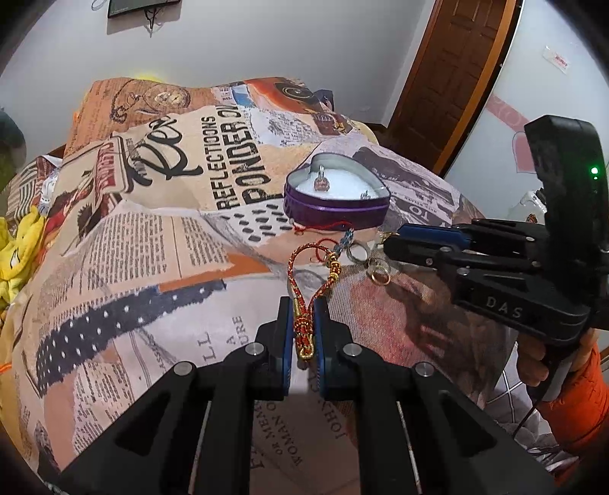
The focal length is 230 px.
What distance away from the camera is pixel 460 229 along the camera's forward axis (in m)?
0.15

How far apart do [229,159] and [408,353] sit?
287 millimetres

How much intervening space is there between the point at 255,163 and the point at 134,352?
0.25 metres

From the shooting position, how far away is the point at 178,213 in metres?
0.18

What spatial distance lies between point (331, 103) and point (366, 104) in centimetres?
67.5

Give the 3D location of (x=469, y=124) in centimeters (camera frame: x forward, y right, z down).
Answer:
(85.1, 83.3, -61.7)

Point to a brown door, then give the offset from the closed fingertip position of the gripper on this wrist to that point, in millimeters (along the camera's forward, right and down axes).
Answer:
(452, 72), offset (1053, 1171, -1408)

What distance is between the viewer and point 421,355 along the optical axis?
13.7 centimetres

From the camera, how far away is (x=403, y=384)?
6.3 centimetres

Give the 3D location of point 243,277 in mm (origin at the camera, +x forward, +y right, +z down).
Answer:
(145, -39, 20)

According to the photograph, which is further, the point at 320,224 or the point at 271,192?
the point at 271,192

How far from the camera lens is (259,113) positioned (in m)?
0.36

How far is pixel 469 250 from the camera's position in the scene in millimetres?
148

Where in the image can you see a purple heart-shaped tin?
(335, 207)

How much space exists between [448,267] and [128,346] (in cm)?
18.5

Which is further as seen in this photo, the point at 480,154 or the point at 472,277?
the point at 480,154

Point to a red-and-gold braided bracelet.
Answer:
(304, 289)

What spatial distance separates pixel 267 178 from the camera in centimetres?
26.9

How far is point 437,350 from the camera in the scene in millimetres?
140

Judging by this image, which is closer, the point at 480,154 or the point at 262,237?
the point at 262,237
